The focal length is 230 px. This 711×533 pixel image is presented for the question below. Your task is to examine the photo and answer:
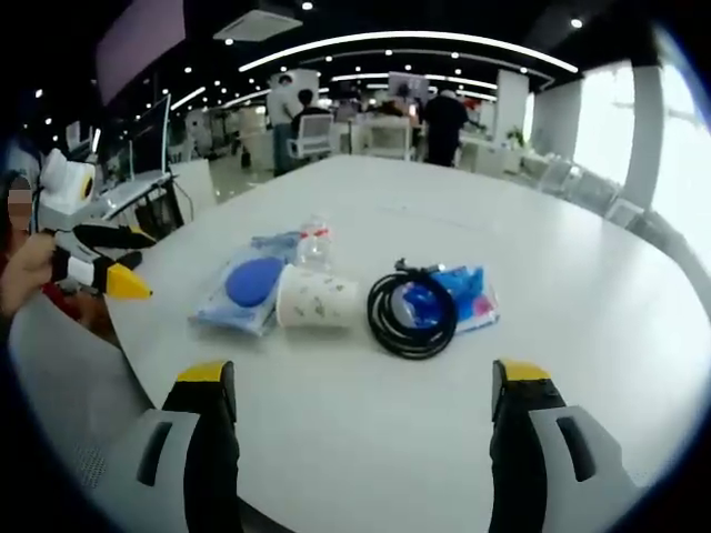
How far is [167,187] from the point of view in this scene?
60.0 cm

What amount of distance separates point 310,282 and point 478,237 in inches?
14.40

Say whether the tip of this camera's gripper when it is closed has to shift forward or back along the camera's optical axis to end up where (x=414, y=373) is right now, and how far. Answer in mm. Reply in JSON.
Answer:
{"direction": "forward", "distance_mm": 87}

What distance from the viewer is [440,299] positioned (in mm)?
265

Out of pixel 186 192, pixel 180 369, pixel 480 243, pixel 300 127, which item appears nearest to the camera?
pixel 180 369

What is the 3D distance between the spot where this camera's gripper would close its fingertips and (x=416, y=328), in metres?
0.121

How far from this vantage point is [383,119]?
2.191 metres

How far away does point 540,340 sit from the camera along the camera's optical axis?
229 mm

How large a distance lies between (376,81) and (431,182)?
530.7 cm

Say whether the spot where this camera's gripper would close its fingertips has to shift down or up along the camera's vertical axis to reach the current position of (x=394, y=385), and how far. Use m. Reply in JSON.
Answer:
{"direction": "down", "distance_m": 0.065}

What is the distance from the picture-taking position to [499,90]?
11.254 ft

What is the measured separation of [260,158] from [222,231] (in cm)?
437.6

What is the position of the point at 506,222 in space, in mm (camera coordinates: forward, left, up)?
(506, -364, 98)

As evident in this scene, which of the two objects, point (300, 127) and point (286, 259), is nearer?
point (286, 259)

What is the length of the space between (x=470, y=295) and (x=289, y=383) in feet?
0.792

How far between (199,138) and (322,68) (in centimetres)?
315.7

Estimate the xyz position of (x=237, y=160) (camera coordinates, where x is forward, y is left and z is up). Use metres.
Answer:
(4.252, 2.672, 2.191)

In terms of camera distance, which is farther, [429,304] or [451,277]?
[451,277]

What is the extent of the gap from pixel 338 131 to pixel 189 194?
249.6cm

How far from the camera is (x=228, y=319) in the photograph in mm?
227

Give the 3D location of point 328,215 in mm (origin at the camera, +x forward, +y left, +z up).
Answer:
(508, 72, 101)

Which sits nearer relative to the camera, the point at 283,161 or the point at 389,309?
the point at 389,309

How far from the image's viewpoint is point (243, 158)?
408.2 cm

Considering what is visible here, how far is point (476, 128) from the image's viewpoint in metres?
4.487

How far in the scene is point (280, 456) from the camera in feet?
0.459

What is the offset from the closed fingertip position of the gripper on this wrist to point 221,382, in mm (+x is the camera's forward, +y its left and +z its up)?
(-51, 69, 5)

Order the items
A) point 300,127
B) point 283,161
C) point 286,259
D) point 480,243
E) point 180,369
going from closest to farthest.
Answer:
1. point 180,369
2. point 286,259
3. point 480,243
4. point 300,127
5. point 283,161
